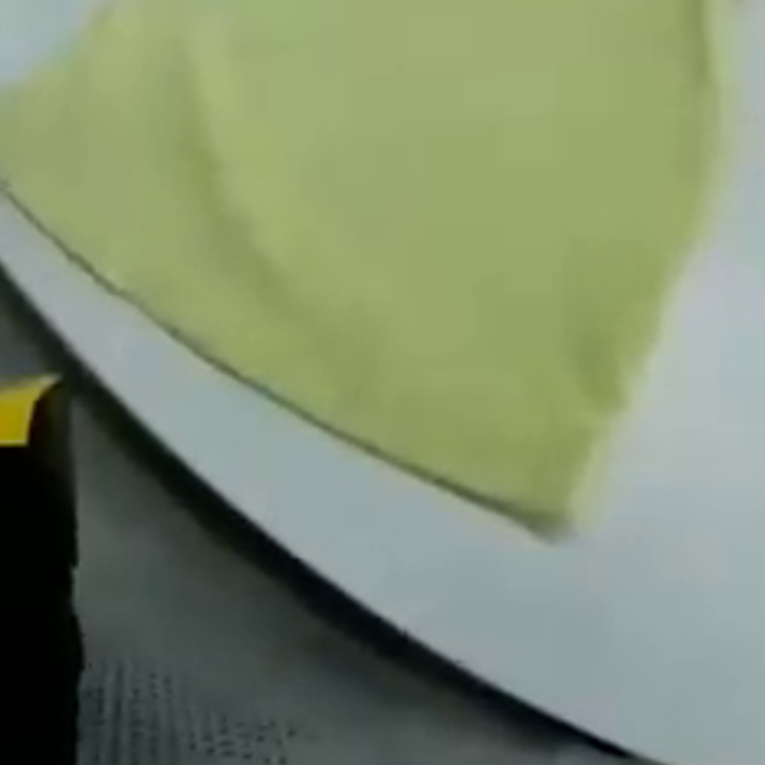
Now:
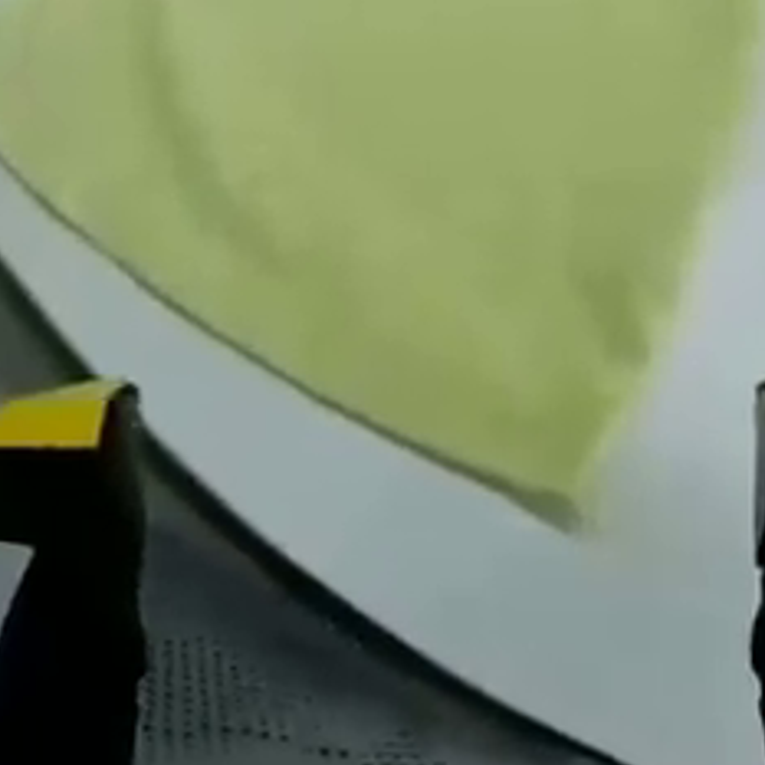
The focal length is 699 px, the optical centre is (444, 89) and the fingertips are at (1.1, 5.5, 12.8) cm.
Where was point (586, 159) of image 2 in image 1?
[572, 240]
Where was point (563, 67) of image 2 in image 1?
[552, 162]
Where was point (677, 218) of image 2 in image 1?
[651, 288]
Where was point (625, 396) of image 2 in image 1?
[605, 434]
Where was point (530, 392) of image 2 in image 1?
[520, 430]
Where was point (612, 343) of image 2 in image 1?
[592, 390]
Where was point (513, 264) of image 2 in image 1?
[509, 326]
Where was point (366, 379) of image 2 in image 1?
[374, 415]
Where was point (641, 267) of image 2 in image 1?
[618, 328]
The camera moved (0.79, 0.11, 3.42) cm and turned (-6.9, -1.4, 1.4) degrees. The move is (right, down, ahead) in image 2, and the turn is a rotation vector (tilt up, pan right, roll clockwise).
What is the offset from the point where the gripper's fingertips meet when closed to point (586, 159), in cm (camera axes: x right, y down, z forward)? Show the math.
Same point in image 1: (572, 240)
Lens distortion: too large to triangulate
Estimated depth ≈ 18.9 cm
Right of the camera = (x - centre x) × depth / focal length = (586 - 444) × 18.9 / 699 = 3.8 cm
Down from the camera = (y - centre y) × depth / focal length = (159 - 89) × 18.9 / 699 = 1.9 cm
Offset = (right, down, depth) - fingertips = (3.8, 1.9, 18.9) - (1.1, 5.5, 12.8) = (2.7, -3.6, 6.1) cm
Between the fingers? no
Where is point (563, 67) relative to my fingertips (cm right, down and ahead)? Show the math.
Same point in image 1: (552, 162)
Lens distortion: small
Corrected for the turn = (552, 162) rotated by (6.9, 1.4, -1.4) degrees = (570, 75)
Disparity in y = 75 - 67 = 8 px, too small to triangulate
Estimated depth ≈ 21.2 cm
Right of the camera = (x - centre x) × depth / focal length = (563 - 444) × 21.2 / 699 = 3.6 cm
Down from the camera = (y - centre y) × depth / focal length = (67 - 89) × 21.2 / 699 = -0.7 cm
Offset = (right, down, depth) - fingertips = (3.6, -0.7, 21.2) - (1.1, 5.5, 12.8) = (2.5, -6.2, 8.4) cm
Between the fingers? no
